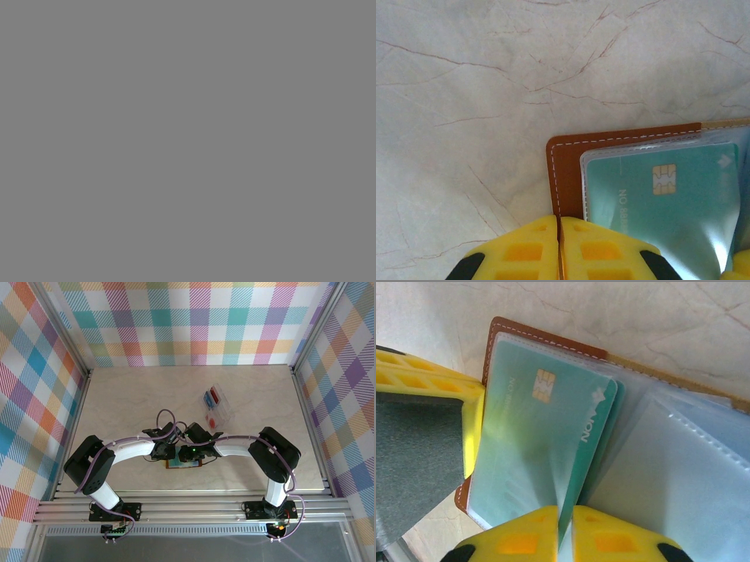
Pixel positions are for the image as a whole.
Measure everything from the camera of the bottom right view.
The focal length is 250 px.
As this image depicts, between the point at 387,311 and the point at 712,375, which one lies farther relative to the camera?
the point at 387,311

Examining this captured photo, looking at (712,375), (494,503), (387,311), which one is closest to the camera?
(712,375)

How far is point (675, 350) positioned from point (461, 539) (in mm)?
160

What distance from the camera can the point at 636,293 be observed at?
0.077 meters

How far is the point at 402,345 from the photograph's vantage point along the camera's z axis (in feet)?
0.520

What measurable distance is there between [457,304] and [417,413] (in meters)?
0.080

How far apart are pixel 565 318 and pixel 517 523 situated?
74 mm

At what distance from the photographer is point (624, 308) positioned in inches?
3.15

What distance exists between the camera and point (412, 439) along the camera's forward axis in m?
0.071

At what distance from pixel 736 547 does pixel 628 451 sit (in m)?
0.042

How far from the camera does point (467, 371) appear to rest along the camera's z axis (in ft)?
0.416

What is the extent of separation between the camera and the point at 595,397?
0.081m

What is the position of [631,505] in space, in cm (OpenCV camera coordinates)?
(2.5, 3.0, 8.9)

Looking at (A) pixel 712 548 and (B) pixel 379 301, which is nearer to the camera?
(A) pixel 712 548

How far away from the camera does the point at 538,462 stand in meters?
0.099

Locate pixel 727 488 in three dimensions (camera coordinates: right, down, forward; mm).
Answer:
(48, 19, 72)

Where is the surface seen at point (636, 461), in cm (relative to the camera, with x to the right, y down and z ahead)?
(2.5, 1.4, 8.5)

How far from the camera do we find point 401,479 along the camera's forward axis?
0.242ft

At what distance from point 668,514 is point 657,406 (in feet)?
0.123

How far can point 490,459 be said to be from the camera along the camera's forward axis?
10.9cm

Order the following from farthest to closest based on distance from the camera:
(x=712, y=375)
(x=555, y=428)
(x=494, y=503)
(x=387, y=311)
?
(x=387, y=311) → (x=494, y=503) → (x=555, y=428) → (x=712, y=375)

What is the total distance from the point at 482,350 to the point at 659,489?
0.098m
